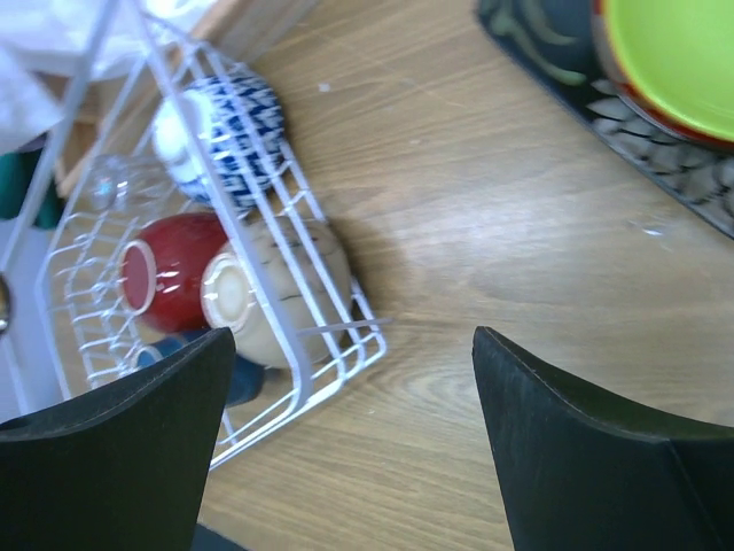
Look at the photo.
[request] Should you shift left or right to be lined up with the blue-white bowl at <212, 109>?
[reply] left
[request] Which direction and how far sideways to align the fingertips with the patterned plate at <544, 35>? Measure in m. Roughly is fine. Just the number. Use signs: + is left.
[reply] -0.10
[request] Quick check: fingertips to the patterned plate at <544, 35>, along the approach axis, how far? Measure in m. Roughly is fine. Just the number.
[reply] 0.16
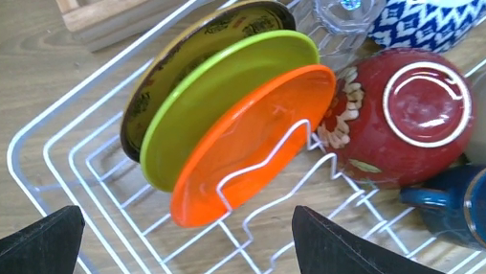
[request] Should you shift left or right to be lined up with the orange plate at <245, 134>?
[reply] right
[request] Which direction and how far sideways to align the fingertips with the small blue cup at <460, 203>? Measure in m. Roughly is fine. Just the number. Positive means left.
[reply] -0.18
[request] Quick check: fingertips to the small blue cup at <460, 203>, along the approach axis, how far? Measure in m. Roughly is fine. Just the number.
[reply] 0.06
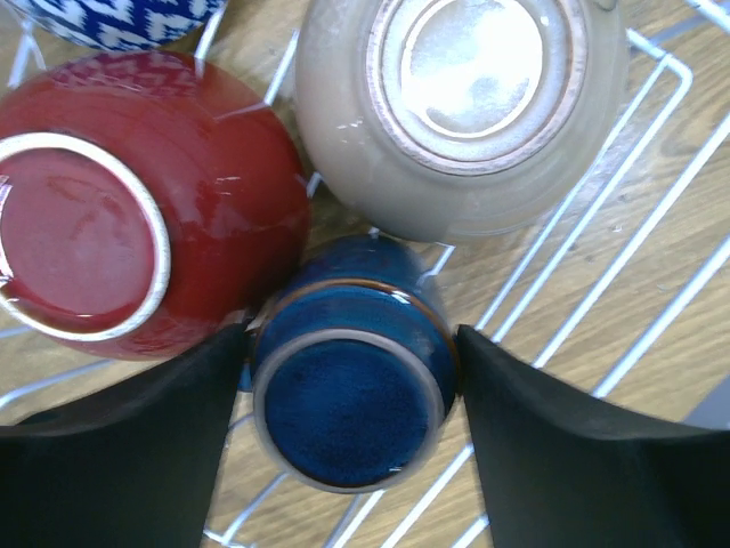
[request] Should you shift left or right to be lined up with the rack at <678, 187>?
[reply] right
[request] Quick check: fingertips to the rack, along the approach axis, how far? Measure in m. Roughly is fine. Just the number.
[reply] 0.08
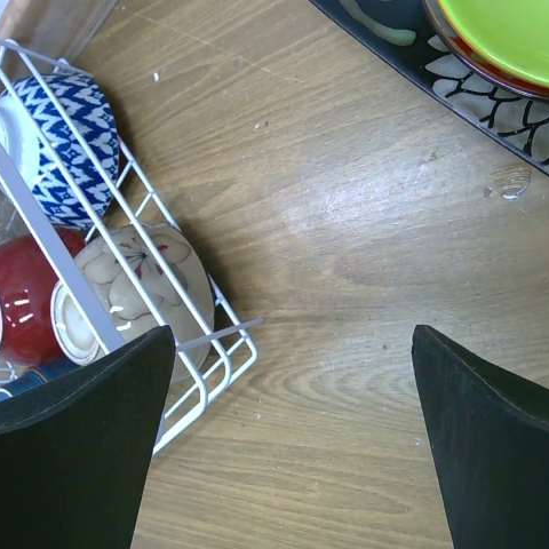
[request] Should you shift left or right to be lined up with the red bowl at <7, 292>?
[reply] left
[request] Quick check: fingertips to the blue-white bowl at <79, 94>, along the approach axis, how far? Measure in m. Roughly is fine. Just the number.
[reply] 0.21
